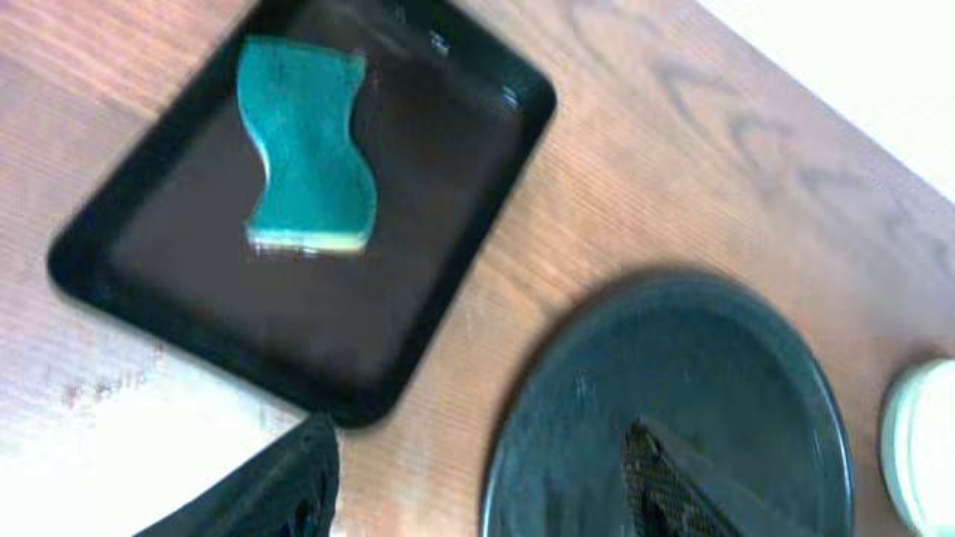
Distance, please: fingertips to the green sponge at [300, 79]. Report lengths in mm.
259 millimetres.
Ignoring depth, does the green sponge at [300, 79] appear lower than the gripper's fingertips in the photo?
No.
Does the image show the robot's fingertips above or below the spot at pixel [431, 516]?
Above.
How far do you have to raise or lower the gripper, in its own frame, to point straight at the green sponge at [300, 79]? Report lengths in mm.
48 millimetres up.
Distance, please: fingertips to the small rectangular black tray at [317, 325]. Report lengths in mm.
227 millimetres.
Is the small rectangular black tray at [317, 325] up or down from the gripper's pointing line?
Down.
